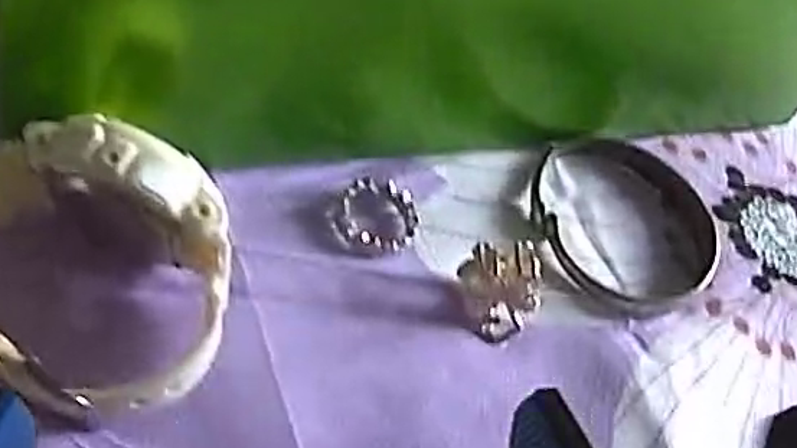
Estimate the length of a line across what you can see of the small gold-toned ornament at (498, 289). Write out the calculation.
Physical size ≈ 2.5 cm
Edges: (498, 245), (498, 342)
Size in the image = 342 - 245 = 97 px
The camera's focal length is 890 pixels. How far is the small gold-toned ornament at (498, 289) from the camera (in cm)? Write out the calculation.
Depth = focal length * physical size / size in the image = 890 * 2.5 / 97 = 22.9 cm
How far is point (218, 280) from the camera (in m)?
0.175
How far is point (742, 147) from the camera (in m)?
0.281
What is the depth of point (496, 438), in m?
0.196
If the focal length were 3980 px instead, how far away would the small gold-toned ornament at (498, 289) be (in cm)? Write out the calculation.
Depth = focal length * physical size / size in the image = 3980 * 2.5 / 97 = 102.6 cm
